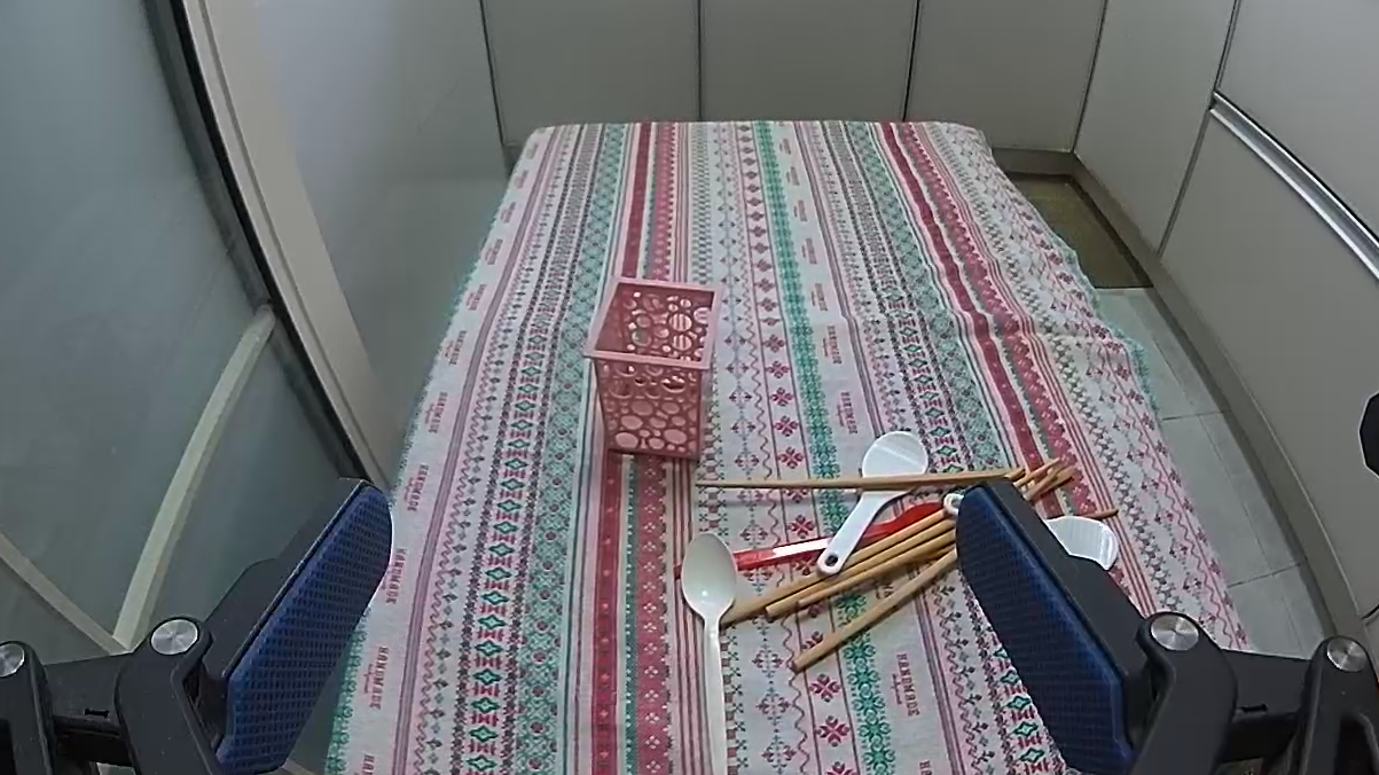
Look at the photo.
Query: Of two statements, 'the wooden chopstick located at 918,581 is left of the centre' and 'the wooden chopstick located at 918,581 is right of the centre', which is true, the second or the first?
Result: the second
Query: If the wrist turned the camera away from the wooden chopstick located at 918,581, would it be turning left or right?
Result: left
